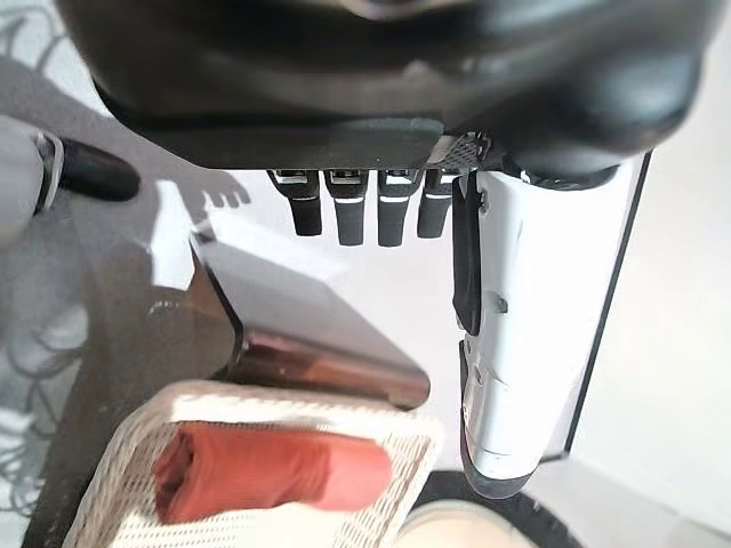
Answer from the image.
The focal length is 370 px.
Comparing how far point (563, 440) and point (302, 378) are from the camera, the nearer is point (302, 378).
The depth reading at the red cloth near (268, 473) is 30.7 centimetres.
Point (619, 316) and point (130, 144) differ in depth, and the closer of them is point (130, 144).
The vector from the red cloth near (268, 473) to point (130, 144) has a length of 50.3 centimetres.
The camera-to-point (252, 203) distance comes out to 65.4 centimetres.
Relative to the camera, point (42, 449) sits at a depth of 51.3 centimetres.
